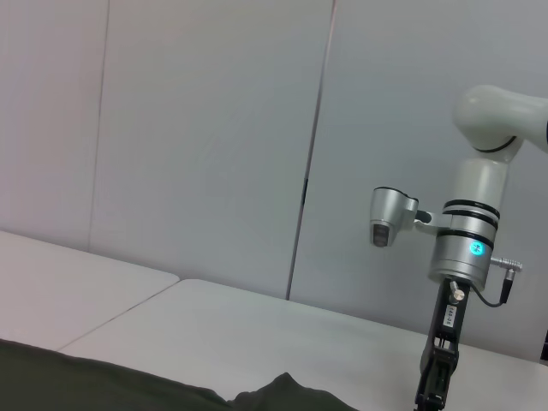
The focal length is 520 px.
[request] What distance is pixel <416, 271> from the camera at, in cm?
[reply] roughly 81.4 centimeters
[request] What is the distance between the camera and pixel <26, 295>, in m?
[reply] roughly 0.731 meters
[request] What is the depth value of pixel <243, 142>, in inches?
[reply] roughly 33.7 inches
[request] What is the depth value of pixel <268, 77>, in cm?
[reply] roughly 82.8 centimeters
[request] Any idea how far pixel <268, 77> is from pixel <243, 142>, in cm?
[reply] roughly 11.1 centimeters
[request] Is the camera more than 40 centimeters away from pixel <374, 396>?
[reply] yes
